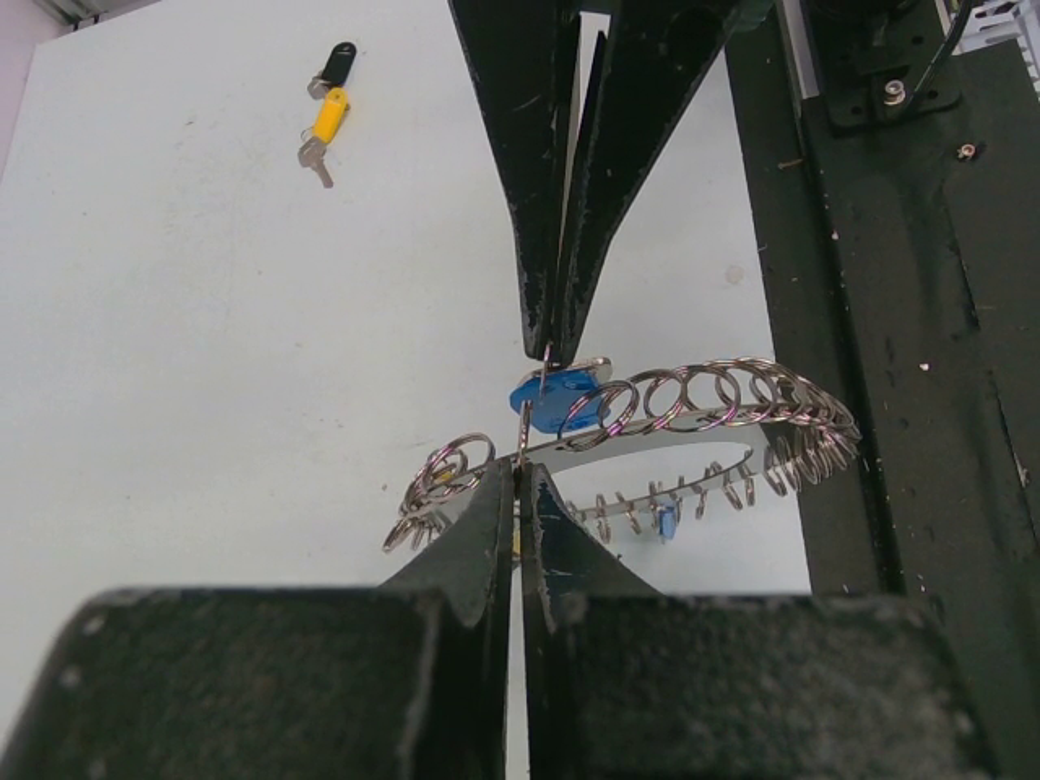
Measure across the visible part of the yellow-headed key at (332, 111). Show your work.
Real span ≈ 4.4 cm
Edges: (319, 138), (343, 90)
Span in pixels = √((343 - 319)² + (138 - 90)²) = 54 px
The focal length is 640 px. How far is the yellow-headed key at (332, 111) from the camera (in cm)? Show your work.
Distance = focal length · real span / span in pixels = 640 · 4.4 / 54 = 52.1 cm
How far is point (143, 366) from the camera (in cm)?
51.4
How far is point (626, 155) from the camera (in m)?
0.114
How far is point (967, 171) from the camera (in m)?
0.359
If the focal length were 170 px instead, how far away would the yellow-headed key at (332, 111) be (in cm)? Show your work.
Distance = focal length · real span / span in pixels = 170 · 4.4 / 54 = 13.9 cm
